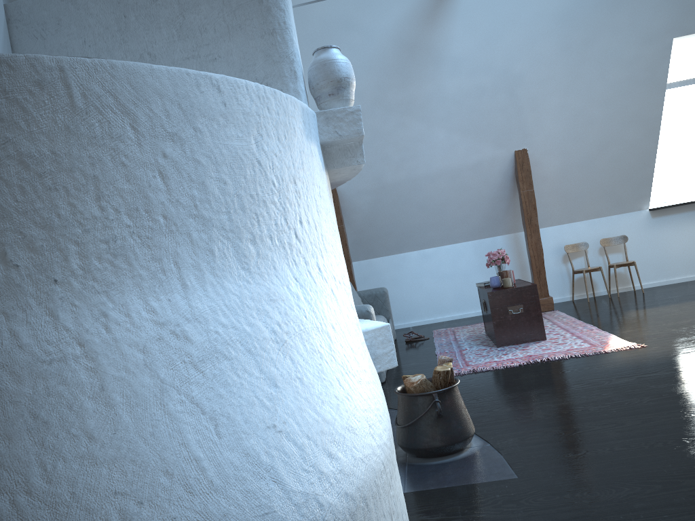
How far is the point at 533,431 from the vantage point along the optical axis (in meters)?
2.90

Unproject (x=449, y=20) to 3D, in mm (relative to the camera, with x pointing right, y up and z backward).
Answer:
(988, 2320, -5821)

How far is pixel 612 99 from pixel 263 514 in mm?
6366

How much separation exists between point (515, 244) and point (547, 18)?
2768 mm

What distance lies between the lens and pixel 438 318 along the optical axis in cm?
771

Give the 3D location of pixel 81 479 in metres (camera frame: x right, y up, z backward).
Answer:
(-0.53, -0.44, -1.20)

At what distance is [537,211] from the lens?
6.89 m

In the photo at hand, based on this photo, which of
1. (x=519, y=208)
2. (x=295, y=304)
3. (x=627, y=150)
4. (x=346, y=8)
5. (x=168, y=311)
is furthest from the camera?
(x=519, y=208)

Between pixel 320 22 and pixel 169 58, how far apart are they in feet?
12.0

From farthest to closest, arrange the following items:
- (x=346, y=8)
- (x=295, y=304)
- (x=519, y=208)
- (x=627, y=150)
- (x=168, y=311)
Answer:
(x=519, y=208)
(x=627, y=150)
(x=346, y=8)
(x=295, y=304)
(x=168, y=311)

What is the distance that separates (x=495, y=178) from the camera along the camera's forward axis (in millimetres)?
7023

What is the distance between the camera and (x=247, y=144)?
1.86 meters

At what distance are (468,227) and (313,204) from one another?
5550 mm

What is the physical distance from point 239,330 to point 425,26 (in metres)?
5.02

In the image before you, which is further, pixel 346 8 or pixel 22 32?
pixel 346 8

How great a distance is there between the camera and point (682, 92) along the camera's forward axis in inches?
492

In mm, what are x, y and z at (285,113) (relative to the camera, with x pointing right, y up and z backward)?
(-215, 509, -2086)

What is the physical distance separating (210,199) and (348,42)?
15.3ft

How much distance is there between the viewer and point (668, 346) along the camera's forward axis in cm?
414

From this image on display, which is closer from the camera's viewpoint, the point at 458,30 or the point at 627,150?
the point at 458,30

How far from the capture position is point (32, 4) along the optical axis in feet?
8.36

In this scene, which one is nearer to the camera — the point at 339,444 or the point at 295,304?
the point at 339,444

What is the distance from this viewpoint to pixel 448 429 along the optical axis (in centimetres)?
277
